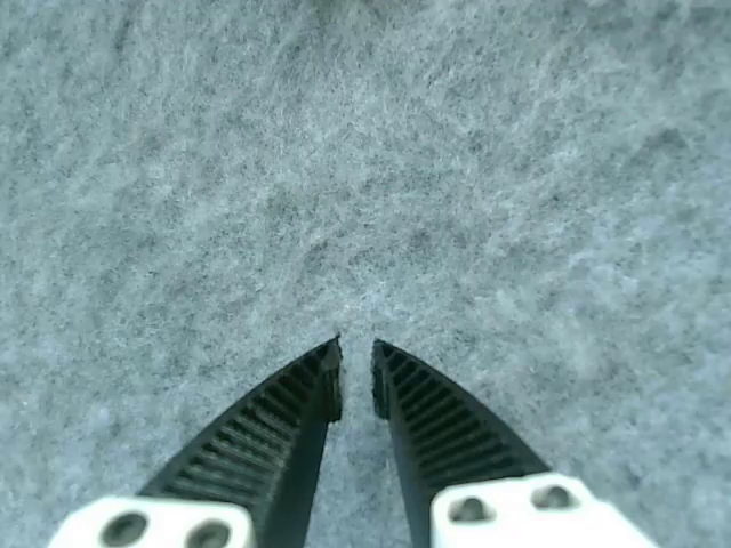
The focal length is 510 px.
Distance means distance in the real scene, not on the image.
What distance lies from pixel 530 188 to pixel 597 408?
5.4 cm

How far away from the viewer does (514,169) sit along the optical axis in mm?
128

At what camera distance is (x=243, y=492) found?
80 mm

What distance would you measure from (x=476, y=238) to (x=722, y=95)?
0.063 meters

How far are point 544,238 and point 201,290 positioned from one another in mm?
96

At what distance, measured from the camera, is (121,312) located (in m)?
0.158

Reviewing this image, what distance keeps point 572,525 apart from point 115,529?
6.2 cm

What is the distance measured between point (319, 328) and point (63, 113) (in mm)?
112

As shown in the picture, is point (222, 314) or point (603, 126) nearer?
point (603, 126)

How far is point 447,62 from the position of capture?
0.134 meters

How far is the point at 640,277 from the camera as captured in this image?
0.120 meters

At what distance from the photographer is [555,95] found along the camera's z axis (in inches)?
4.96

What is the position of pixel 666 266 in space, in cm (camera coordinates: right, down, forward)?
(6.9, -0.2, 11.9)

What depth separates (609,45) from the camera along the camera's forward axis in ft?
0.403

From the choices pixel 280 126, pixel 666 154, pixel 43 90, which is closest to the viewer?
pixel 666 154

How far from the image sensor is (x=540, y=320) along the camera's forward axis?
12.5 cm

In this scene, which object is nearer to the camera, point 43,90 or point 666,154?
point 666,154

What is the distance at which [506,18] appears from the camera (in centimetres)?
12.9

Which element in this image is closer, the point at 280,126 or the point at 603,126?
the point at 603,126

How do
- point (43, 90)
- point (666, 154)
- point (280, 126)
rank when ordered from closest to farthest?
1. point (666, 154)
2. point (280, 126)
3. point (43, 90)

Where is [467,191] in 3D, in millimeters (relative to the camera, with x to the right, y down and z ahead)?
(26, -21, 131)

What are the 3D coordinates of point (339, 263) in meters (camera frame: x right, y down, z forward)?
(-0.007, -0.003, 0.140)

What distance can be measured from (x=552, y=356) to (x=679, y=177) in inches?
1.98
